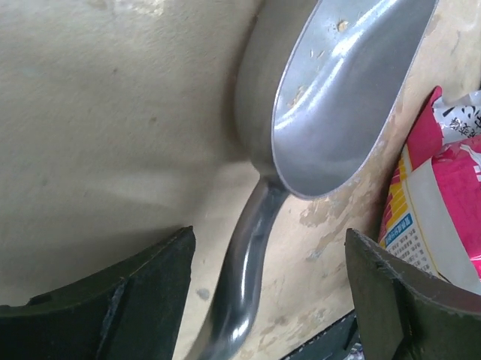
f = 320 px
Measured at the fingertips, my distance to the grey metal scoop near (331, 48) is 4 in.
